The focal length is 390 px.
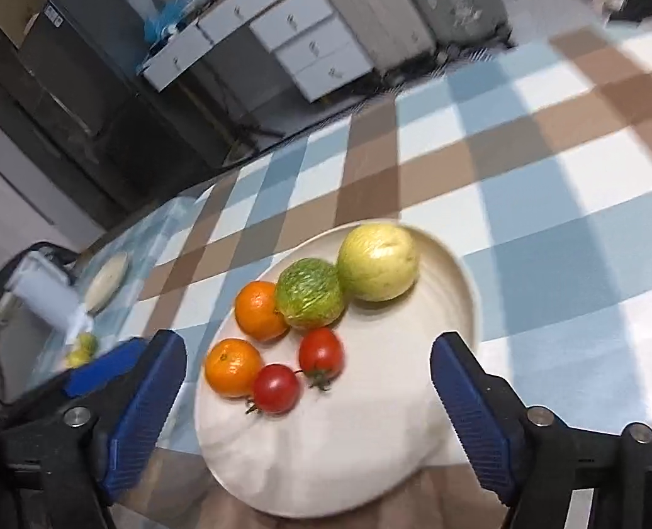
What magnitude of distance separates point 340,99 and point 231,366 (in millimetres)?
1733

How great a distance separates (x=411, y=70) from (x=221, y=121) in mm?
1139

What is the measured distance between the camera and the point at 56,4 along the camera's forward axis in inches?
49.95

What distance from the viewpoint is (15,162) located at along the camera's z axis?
2.258m

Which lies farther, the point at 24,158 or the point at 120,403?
the point at 24,158

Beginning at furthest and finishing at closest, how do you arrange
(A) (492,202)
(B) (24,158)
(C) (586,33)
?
(B) (24,158), (C) (586,33), (A) (492,202)

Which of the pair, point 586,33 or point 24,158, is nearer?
point 586,33

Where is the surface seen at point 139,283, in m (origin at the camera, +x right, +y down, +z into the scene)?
(-0.421, 0.047, 0.804)

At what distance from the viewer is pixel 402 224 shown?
245 mm

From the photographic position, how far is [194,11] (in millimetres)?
1528

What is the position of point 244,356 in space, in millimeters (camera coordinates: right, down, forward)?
(-54, 62, 251)

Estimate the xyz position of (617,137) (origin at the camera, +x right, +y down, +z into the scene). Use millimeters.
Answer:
(211, -86, 208)

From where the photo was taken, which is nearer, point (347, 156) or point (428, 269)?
point (428, 269)

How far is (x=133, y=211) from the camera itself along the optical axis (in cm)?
250.6

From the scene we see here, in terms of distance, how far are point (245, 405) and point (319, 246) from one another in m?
0.130

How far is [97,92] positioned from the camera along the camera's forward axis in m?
1.697

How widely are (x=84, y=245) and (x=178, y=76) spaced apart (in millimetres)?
1981

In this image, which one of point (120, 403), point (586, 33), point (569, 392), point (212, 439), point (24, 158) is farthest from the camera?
point (24, 158)

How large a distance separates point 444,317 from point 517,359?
0.051 metres

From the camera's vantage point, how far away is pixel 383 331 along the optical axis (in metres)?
0.234

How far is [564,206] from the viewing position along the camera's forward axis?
21.0cm

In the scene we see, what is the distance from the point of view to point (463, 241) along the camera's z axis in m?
0.246

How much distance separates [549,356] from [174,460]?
27.4 centimetres
